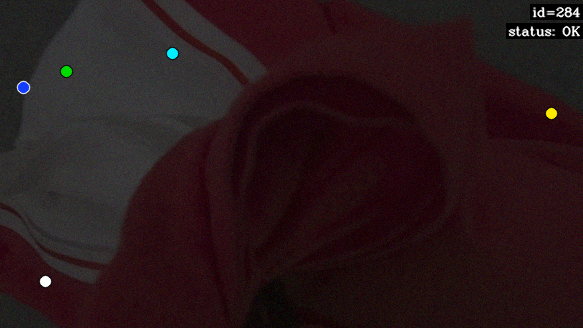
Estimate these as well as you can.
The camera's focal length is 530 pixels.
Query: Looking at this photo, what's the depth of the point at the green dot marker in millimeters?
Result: about 214 mm
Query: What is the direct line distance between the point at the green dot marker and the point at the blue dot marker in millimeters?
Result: about 63 mm
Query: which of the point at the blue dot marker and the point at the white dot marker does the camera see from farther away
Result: the point at the blue dot marker
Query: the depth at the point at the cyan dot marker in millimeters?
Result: about 212 mm
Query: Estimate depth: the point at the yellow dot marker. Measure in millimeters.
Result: about 187 mm
